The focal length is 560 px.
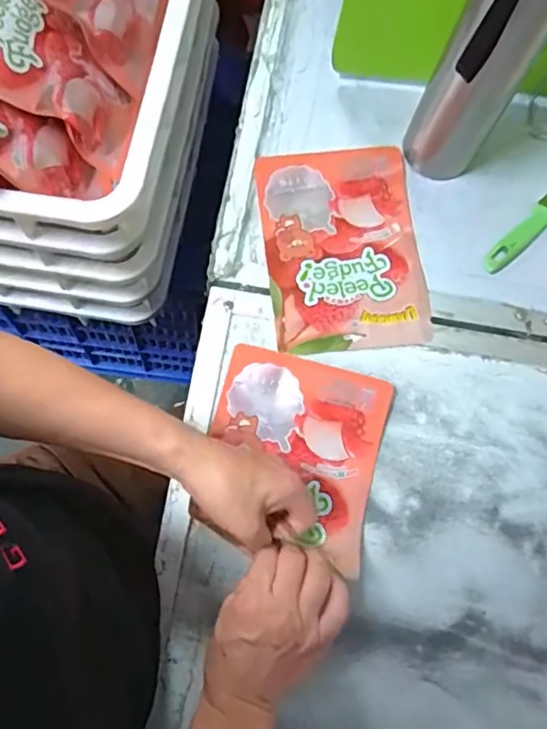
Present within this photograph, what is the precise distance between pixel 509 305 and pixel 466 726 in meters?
0.392

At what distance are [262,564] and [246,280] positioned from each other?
295mm

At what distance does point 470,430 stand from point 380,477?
0.327ft

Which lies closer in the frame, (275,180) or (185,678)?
(185,678)

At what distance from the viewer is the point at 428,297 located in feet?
1.961

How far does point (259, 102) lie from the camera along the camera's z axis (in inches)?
25.83

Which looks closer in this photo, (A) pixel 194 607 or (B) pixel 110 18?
(A) pixel 194 607

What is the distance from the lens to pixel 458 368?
0.574 metres

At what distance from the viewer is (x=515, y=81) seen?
544 millimetres

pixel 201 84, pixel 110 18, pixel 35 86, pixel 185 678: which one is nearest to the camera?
pixel 185 678

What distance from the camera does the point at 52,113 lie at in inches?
20.11

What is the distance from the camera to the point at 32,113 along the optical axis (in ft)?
1.649

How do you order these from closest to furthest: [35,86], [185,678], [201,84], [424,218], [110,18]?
[185,678]
[35,86]
[110,18]
[424,218]
[201,84]

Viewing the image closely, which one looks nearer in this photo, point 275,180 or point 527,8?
point 527,8

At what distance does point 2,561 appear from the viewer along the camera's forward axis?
0.829 feet

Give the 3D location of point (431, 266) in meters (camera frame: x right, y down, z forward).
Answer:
(0.161, -0.099, 0.612)

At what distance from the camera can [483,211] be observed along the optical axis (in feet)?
2.087

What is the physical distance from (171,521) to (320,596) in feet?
0.520

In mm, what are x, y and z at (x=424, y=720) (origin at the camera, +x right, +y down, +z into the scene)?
(125, 297, 455)

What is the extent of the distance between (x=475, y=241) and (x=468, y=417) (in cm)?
19.1

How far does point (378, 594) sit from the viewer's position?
0.492 metres

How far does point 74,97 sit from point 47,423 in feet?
1.043

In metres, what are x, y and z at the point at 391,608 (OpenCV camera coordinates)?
(0.103, 0.216, 0.488)
